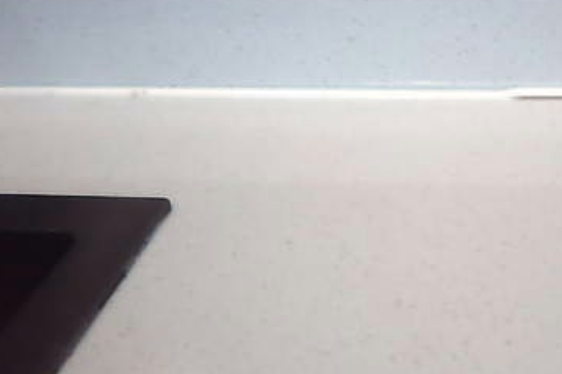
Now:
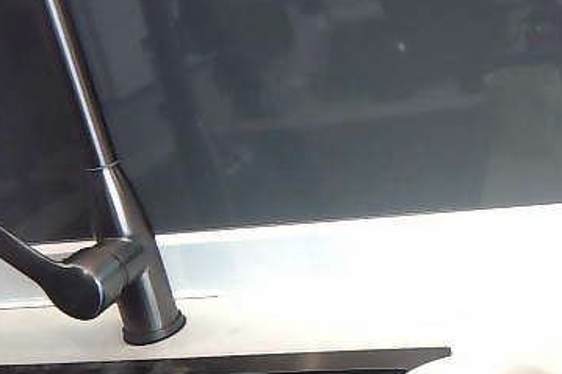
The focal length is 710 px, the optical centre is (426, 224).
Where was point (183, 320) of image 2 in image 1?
out of view
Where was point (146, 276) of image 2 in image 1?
out of view
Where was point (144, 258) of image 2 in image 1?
out of view
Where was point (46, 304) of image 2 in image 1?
out of view
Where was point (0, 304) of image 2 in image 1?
out of view
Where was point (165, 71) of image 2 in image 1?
out of view
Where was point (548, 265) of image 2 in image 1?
[372, 79]
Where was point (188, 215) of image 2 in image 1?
out of view
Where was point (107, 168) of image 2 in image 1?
out of view
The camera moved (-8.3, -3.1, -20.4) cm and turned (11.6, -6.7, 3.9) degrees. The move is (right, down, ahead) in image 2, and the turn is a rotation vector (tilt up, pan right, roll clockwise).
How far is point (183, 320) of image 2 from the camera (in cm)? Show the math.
Match in image 1: out of view, so can't triangulate
Depth by eye ≈ 58.4 cm
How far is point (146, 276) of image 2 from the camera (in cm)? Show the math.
Match in image 1: out of view, so can't triangulate
Depth by eye ≈ 54.8 cm
